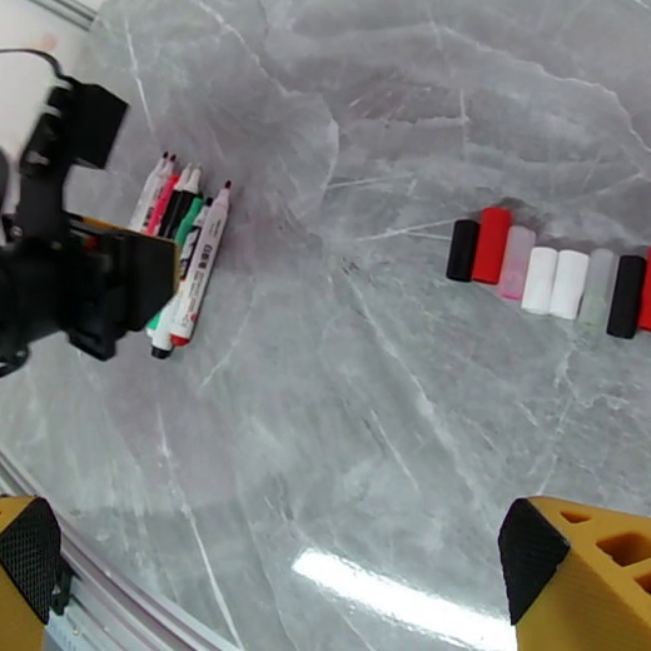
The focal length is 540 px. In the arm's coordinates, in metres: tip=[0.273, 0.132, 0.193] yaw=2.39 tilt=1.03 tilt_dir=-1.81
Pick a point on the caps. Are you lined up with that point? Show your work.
Caps: pixel (563, 281)
Going straight down, the gripper lands at: (522, 477)
Error right in the image ~ 0.034 m
Error up in the image ~ 0.089 m
Image right, in the arm's axes = (cos(yaw), sin(yaw)) = (cos(2.39), sin(2.39)) = (-0.731, 0.683)
Image up, in the arm's axes = (-sin(yaw), cos(yaw)) = (-0.683, -0.731)
Move = error right * image right + error up * image up = 0.034 * (-0.731, 0.683) + 0.089 * (-0.683, -0.731) = (-0.086, -0.042) m
Goal = tip + move = (0.273, 0.132) + (-0.086, -0.042) = (0.187, 0.090) m
Length of the move = sqrt((-0.086)**2 + (-0.042)**2) = 0.096 m
Lined up (within 0.02 m)? 0.096 >= 0.02, so no
